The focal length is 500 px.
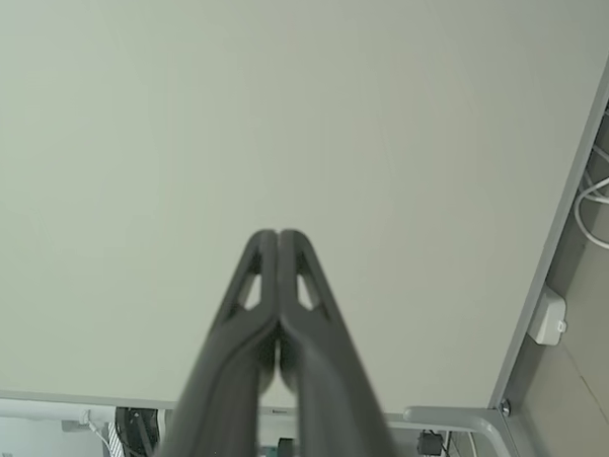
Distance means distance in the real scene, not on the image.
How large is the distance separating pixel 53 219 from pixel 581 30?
83.8cm

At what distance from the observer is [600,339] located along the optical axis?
2.698 feet

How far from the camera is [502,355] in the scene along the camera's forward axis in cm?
97.3

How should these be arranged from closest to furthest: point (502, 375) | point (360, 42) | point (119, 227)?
1. point (360, 42)
2. point (119, 227)
3. point (502, 375)

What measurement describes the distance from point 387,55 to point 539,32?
20.7 cm

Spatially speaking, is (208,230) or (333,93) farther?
(208,230)

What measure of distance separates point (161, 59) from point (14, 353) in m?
0.661

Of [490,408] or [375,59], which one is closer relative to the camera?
[375,59]

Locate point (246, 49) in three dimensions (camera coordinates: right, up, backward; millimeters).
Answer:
(-80, 246, -673)

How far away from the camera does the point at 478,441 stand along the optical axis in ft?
4.214

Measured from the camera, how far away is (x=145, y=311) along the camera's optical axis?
2.940 ft

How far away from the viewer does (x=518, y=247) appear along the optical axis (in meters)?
0.849

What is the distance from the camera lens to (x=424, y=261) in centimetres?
85.9

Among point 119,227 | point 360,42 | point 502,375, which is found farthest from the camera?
point 502,375

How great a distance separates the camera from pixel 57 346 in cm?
93.5

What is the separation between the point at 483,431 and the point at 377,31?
2.672ft

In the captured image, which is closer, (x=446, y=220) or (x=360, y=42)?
(x=360, y=42)

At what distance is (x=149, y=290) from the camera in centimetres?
87.3

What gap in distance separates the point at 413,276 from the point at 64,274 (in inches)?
24.04

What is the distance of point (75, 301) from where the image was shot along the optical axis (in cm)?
88.3

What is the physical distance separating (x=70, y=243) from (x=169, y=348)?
274 mm

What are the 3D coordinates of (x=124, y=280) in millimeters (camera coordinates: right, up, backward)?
(-317, -91, -860)

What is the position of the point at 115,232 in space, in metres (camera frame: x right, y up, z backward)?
(-0.315, -0.007, -0.812)
